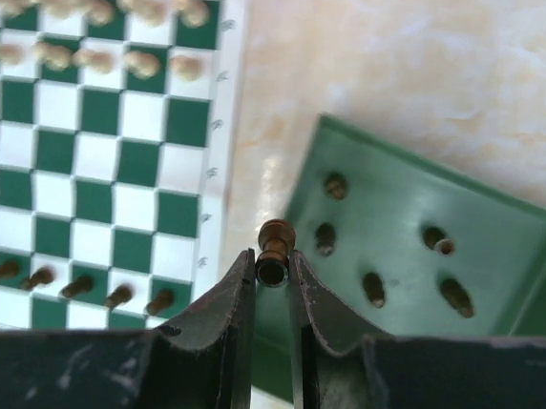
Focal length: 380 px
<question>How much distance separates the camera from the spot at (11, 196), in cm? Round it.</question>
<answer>Maybe 33 centimeters.</answer>
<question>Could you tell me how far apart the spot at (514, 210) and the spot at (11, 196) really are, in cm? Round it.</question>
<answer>About 41 centimeters.</answer>
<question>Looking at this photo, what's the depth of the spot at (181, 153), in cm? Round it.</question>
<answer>It's roughly 30 centimeters from the lens.</answer>
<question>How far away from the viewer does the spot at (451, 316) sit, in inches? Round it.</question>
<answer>I'd say 11 inches.</answer>
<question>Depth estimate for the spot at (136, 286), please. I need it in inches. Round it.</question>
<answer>It's 13 inches away.</answer>
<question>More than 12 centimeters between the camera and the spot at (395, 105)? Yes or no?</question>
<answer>yes</answer>
